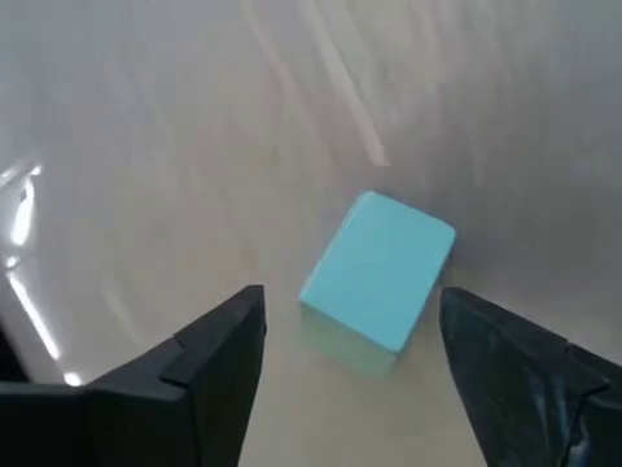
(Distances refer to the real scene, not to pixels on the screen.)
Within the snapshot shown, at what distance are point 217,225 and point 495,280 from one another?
0.300 ft

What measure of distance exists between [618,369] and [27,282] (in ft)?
0.723

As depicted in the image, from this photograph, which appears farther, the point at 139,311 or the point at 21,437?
the point at 139,311

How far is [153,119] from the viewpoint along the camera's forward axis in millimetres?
147

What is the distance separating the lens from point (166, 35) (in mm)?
137

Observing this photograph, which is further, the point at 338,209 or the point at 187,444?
the point at 338,209

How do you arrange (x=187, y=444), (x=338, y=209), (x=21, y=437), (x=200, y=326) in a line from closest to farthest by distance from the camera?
(x=21, y=437) → (x=187, y=444) → (x=200, y=326) → (x=338, y=209)

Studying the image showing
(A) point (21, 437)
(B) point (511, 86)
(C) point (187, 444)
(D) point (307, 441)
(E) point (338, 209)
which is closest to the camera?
(A) point (21, 437)

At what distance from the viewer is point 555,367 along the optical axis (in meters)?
0.065

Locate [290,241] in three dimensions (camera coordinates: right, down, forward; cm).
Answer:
(-0.7, 0.3, 13.9)

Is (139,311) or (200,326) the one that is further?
(139,311)

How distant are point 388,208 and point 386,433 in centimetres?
8.1

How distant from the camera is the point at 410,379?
0.445 ft

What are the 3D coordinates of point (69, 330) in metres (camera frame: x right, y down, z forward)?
(-0.111, 0.044, 0.189)

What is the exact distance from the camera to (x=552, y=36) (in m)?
0.102

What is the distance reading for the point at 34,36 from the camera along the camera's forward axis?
0.515ft

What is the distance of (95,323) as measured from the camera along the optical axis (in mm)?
182

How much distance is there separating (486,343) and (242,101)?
0.324 feet

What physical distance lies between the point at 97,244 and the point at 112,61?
2.81 inches

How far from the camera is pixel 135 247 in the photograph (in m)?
0.164

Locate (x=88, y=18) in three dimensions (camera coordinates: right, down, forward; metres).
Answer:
(-0.079, -0.076, 0.147)

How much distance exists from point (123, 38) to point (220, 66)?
40 millimetres

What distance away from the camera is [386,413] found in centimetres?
14.1
